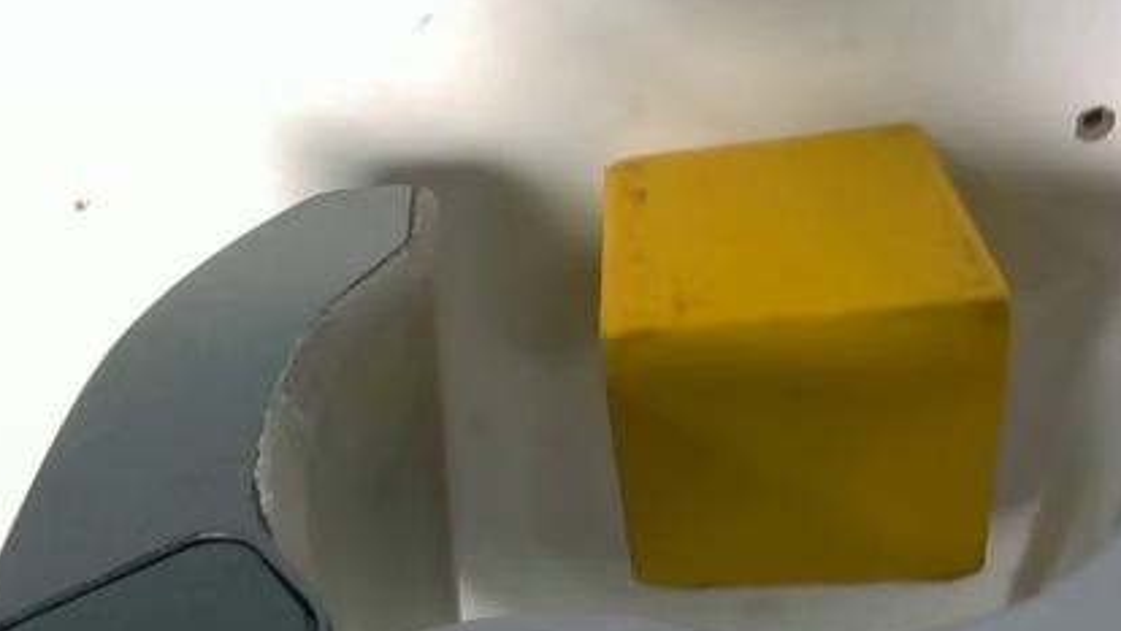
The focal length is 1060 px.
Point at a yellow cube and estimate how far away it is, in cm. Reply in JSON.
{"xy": [802, 293], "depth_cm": 10.9}
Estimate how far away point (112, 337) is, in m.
0.175
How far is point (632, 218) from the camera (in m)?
0.128
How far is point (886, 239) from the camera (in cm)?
11.4
